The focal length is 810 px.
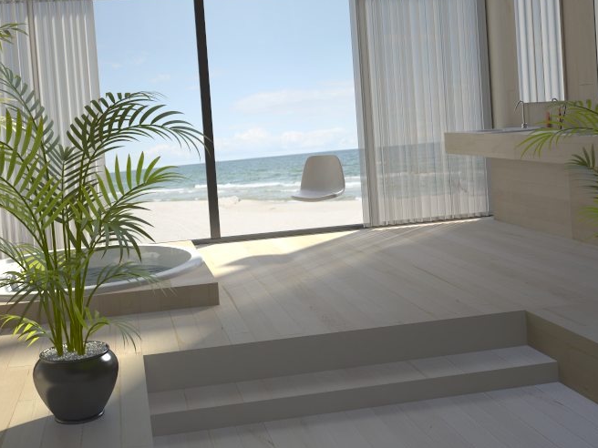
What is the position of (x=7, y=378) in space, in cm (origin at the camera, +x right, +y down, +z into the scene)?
(-123, 65, 341)

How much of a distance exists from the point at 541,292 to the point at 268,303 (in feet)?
4.71

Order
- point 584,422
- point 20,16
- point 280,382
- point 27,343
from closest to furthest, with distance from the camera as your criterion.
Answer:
point 584,422 < point 280,382 < point 27,343 < point 20,16

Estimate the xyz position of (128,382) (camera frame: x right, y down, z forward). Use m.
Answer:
(-0.68, 0.63, 3.26)

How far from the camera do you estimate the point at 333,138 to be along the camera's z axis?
1697 centimetres

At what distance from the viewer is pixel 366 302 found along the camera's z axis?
14.3 feet

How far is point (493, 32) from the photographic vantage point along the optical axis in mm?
6860

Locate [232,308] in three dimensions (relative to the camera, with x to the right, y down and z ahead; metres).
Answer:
(-0.36, 0.45, 4.40)

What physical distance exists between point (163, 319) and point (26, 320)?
58.0 inches

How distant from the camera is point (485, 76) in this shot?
6.90m

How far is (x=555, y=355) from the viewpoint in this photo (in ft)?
12.4

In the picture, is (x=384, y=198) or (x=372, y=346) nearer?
(x=372, y=346)

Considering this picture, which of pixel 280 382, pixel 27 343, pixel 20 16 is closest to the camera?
pixel 280 382

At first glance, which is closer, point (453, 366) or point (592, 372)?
point (592, 372)

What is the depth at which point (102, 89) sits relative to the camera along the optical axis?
16.1 metres

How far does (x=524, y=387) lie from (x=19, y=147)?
420 cm

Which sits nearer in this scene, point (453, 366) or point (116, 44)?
point (453, 366)

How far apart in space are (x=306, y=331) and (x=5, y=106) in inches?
137

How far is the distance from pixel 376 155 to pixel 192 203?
10.5m

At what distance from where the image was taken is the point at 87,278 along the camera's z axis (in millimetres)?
5402

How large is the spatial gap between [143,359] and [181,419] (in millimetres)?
357

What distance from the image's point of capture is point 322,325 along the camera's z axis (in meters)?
3.95

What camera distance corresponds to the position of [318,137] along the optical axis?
16960mm
